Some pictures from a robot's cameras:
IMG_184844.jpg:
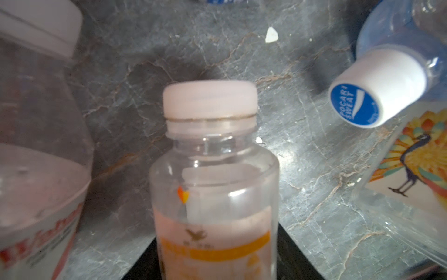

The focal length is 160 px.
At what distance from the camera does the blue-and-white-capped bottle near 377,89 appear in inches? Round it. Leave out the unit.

3

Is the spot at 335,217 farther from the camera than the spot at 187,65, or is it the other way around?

spot at 335,217

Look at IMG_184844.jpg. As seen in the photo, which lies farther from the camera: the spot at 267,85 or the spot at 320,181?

spot at 320,181

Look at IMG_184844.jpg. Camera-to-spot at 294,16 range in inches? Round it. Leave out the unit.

4

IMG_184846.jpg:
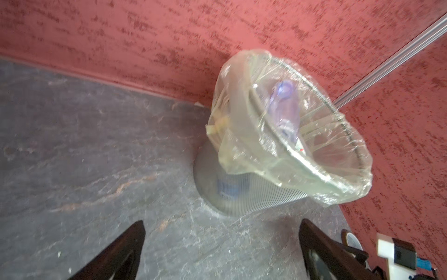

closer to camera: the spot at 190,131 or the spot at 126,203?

spot at 126,203

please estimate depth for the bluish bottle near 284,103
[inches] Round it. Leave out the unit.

12

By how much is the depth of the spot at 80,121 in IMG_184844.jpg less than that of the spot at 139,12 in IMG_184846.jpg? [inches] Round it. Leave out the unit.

10

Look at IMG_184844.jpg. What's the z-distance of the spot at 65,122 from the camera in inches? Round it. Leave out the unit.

4

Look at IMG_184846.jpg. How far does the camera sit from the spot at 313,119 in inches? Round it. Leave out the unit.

15

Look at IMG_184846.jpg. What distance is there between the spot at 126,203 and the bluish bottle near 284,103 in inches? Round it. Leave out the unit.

15

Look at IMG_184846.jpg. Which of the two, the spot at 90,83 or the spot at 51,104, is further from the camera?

spot at 90,83

